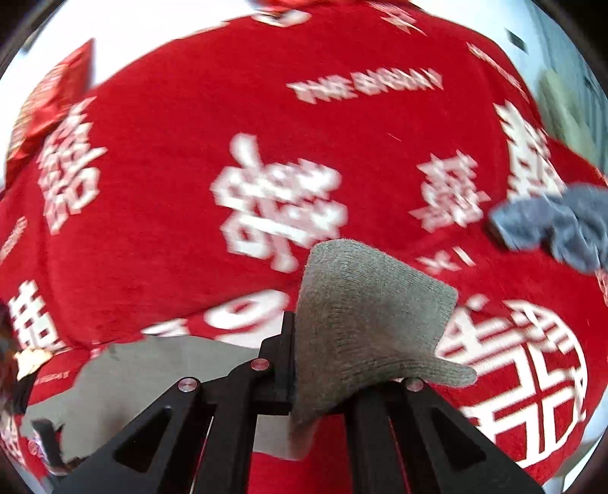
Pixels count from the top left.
what is distance of the spot at pixel <138, 330> to the camera
[centimeters] Round it. Just the number.
38
How far off is the spot at pixel <156, 374> from whoever took this picture, in centimeters? Round it. Just the number.
30
Please give distance of the spot at pixel <477, 250> from the spot at pixel <359, 228>. [centimeters] Round it. Just the number.
25
Compute the depth of the spot at pixel <477, 250> in camera coordinates. [centimeters] Round it. Just the number.
35
The spot at pixel <228, 148> — depth, in centimeters? Round it. Just the number.
28
What is the Euclidean distance between the spot at pixel <411, 148> and the spot at pixel <200, 198>, in centimeters? Round it. Just the number.
33
